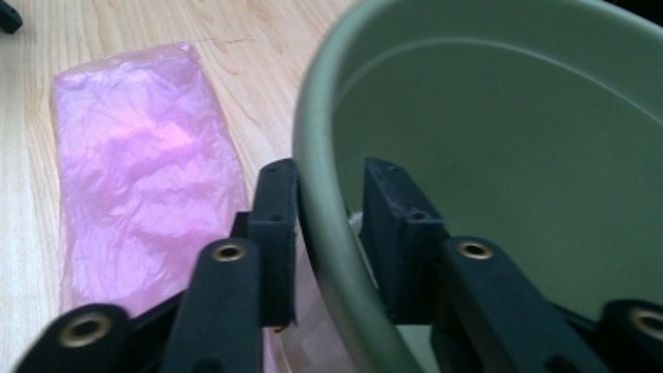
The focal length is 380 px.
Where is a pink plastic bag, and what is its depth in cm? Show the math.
Position in the image: (154, 190)
Edges: (61, 182), (240, 176)
Size in pixels = √((240 - 61)² + (182 - 176)²) = 179 px
Actual size ≈ 13.2 cm
Depth = focal length · actual size / size in pixels = 380 · 13.2 / 179 = 28.0 cm
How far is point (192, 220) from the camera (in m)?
0.284
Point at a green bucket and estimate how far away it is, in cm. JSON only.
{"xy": [489, 79], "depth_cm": 20.9}
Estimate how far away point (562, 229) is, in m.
0.219
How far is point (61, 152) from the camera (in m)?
0.286
